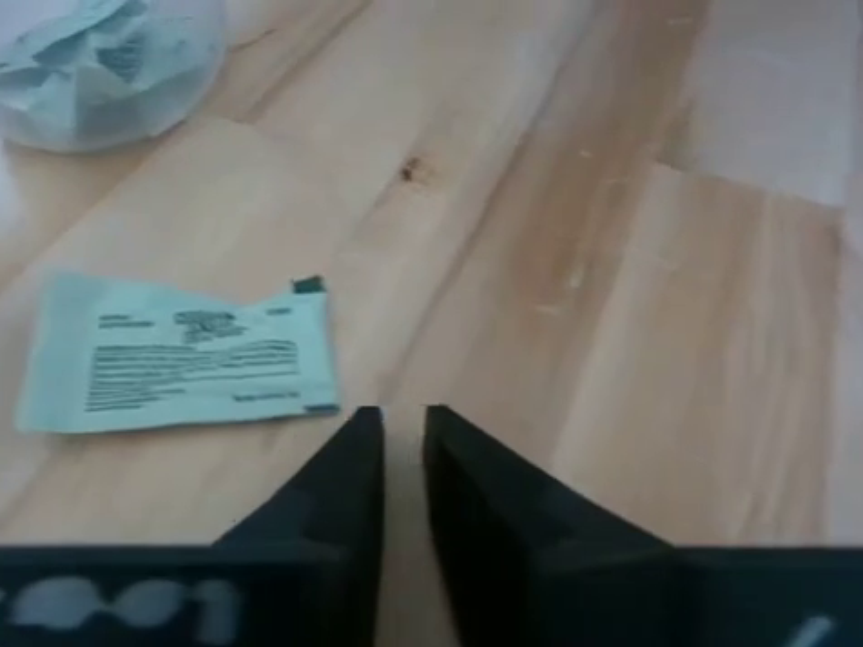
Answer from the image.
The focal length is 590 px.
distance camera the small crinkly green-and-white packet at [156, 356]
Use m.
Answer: 0.123 metres
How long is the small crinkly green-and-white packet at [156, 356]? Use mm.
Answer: 65 millimetres
